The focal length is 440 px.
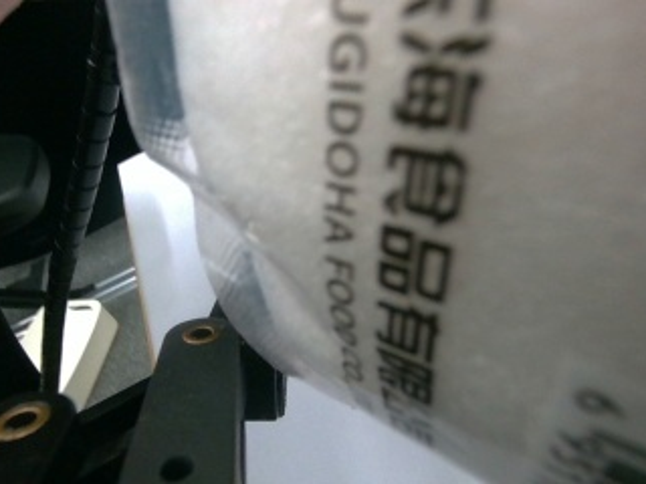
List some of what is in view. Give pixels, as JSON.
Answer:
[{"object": "printed bag", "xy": [457, 202]}]

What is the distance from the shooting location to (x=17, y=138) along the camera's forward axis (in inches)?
9.18

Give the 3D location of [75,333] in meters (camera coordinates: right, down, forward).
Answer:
(-0.621, 0.231, 1.094)

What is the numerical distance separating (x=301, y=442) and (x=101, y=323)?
110.9cm

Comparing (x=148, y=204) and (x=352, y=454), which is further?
(x=148, y=204)

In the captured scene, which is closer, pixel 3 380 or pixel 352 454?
pixel 352 454

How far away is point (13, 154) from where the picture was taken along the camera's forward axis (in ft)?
0.731

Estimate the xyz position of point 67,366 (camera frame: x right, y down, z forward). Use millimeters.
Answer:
(-605, 295, 1031)

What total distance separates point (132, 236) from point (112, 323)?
3.264 feet

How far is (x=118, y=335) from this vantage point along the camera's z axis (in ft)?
3.898

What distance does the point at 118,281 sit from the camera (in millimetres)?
1300

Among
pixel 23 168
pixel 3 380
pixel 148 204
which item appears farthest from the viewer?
pixel 148 204

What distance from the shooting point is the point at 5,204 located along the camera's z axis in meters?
0.201

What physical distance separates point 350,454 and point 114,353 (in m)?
1.135

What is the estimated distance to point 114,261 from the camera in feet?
4.495

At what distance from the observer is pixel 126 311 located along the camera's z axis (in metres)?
1.237

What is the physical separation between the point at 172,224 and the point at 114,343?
1.009m

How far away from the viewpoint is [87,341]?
3.515 ft
